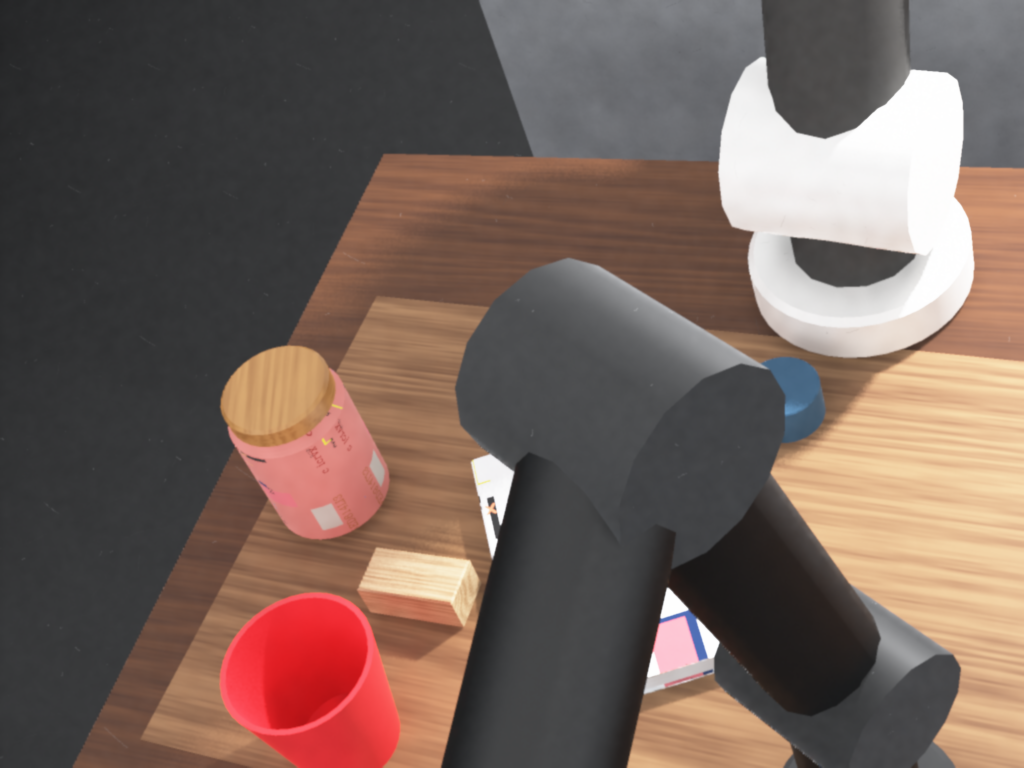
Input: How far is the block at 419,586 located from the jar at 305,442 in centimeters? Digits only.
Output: 10.4
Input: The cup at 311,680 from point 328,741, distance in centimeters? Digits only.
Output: 7.7
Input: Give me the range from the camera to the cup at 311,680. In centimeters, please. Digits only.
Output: 92.1
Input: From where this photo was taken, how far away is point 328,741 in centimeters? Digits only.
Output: 84.8
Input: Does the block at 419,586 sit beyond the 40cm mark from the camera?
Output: Yes.
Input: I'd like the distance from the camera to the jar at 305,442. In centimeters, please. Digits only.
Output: 94.6
